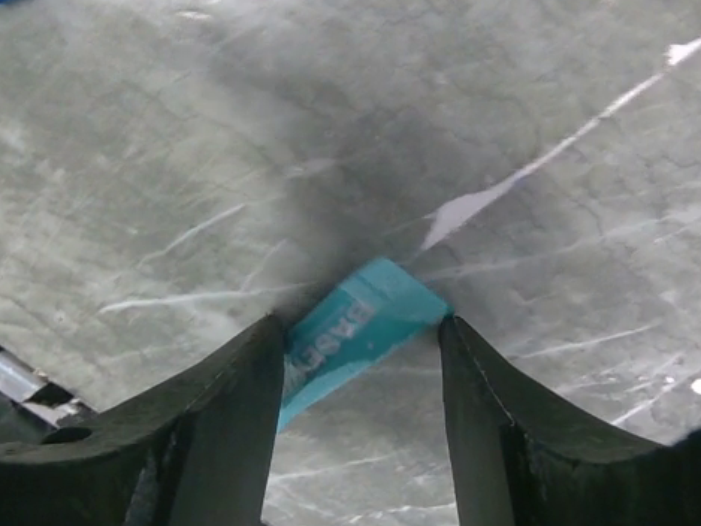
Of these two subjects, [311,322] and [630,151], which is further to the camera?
[311,322]

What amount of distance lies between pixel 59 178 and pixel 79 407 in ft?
0.229

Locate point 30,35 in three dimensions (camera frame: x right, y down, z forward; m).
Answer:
(-0.064, -0.045, 0.119)

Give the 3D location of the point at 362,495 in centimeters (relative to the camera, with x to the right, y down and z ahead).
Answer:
(0.4, 7.2, 18.3)

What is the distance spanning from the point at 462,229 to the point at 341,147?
3.4 cm

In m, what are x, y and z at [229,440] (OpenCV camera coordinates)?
(-0.020, 0.029, 0.098)

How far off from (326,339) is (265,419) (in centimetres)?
2.6

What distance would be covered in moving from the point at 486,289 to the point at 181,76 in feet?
0.276

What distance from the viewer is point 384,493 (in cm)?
18.2

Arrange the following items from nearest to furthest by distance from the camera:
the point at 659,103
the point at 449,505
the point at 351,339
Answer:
the point at 659,103 < the point at 351,339 < the point at 449,505

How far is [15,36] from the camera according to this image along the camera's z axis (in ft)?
0.391

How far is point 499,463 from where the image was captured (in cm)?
7.2

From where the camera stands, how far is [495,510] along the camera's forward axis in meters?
0.074

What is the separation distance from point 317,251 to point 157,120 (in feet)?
0.149

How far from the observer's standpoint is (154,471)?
0.224 ft

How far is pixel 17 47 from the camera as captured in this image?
12.0cm

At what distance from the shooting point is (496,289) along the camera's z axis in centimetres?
14.3

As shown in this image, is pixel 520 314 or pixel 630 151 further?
pixel 520 314

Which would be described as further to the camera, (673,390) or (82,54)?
(673,390)

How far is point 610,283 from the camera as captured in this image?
140mm

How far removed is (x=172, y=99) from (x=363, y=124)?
4.0 centimetres

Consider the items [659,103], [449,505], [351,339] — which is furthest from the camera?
[449,505]

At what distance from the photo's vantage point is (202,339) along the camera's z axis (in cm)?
15.5
